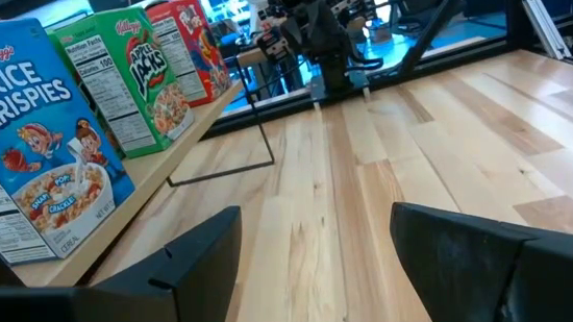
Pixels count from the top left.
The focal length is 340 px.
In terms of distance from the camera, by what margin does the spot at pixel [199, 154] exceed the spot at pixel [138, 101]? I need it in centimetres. 44.5
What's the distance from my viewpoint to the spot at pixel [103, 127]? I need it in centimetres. 31.1
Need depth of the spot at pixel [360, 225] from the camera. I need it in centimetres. 36.4
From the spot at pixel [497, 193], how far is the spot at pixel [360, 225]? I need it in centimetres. 14.0
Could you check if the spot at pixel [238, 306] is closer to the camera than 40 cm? Yes.
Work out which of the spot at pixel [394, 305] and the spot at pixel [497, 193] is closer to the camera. spot at pixel [394, 305]
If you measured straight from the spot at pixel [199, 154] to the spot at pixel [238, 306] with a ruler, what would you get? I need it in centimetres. 46.7
